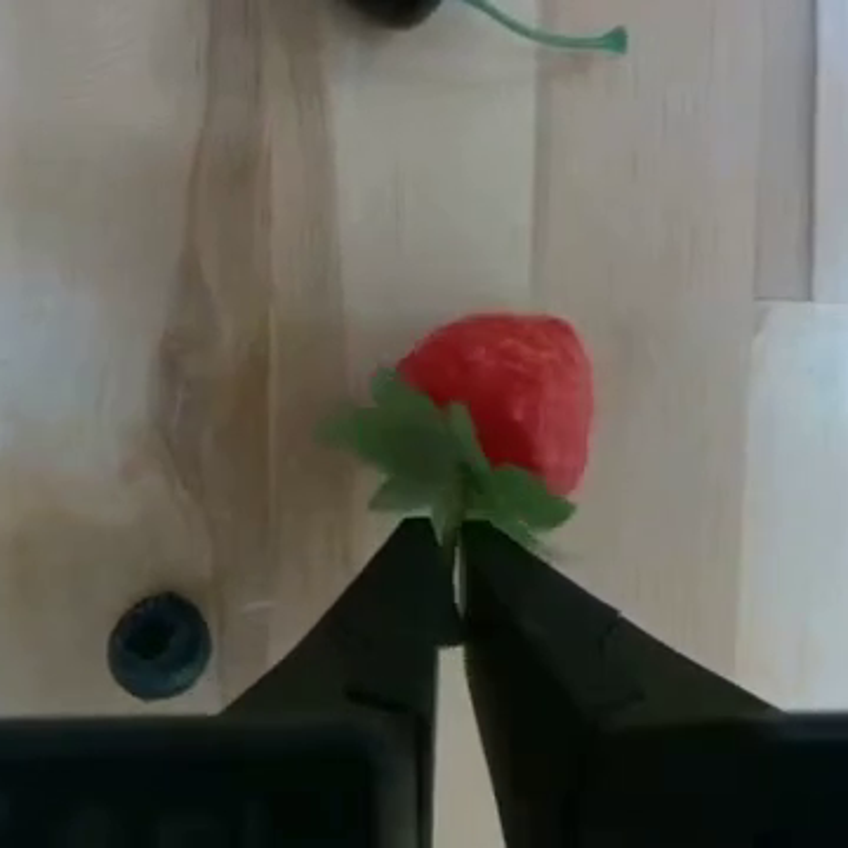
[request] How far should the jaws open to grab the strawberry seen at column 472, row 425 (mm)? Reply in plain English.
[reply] I'd put it at 42 millimeters.
